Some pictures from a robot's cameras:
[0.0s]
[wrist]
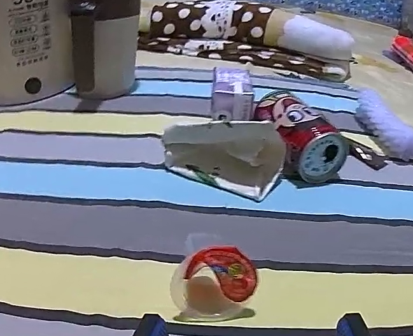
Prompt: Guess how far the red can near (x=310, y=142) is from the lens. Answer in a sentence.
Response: It's roughly 29.5 centimetres from the lens.

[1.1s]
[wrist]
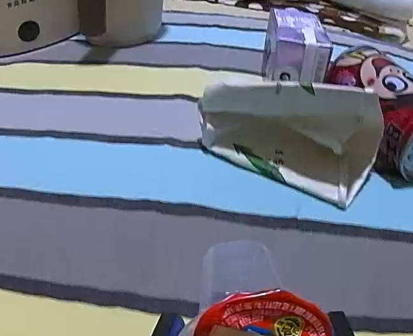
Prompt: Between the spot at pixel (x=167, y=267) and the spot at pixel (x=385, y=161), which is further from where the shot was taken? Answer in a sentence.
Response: The more distant is the spot at pixel (x=385, y=161).

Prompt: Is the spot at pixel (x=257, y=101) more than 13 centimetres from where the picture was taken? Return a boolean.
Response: true

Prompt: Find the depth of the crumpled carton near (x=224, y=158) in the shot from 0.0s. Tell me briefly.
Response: Estimated at 30.7 centimetres.

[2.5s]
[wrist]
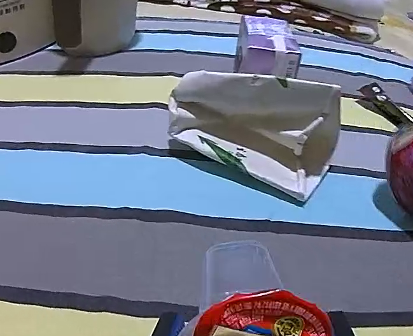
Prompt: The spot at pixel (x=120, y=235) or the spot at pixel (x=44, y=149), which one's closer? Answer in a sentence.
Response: The spot at pixel (x=120, y=235) is in front.

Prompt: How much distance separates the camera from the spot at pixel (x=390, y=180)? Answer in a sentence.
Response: That's 19.2 centimetres.

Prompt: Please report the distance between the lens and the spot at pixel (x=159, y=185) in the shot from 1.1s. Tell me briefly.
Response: 19.2 centimetres, roughly.

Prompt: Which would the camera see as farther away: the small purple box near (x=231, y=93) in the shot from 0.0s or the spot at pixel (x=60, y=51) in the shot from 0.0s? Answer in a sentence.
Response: The spot at pixel (x=60, y=51) in the shot from 0.0s, it's more distant.

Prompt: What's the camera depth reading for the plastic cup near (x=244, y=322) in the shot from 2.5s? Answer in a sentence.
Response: The depth is 9.6 centimetres.

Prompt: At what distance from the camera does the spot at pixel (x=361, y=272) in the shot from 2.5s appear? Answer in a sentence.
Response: The spot at pixel (x=361, y=272) in the shot from 2.5s sits about 16.7 centimetres away.

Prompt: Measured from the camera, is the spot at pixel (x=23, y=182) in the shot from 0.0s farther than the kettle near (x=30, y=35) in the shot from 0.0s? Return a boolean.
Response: false

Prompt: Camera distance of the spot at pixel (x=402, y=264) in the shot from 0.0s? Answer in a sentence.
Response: The camera is 24.2 centimetres from the spot at pixel (x=402, y=264) in the shot from 0.0s.

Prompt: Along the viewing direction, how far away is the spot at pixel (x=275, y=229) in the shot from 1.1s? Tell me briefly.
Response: Somewhere near 17.3 centimetres.

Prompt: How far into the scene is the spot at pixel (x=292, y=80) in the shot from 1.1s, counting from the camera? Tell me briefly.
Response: Close to 24.2 centimetres.

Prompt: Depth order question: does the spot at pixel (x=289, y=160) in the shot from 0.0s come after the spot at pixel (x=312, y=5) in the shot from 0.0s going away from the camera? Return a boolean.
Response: false

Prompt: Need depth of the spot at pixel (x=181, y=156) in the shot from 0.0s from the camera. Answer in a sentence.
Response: Its depth is about 31.6 centimetres.

